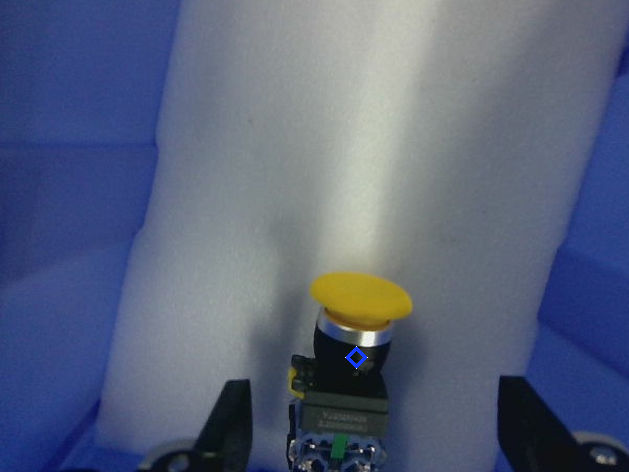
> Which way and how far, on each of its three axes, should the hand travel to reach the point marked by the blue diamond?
5 millimetres to the left; 6 millimetres up; 19 millimetres forward
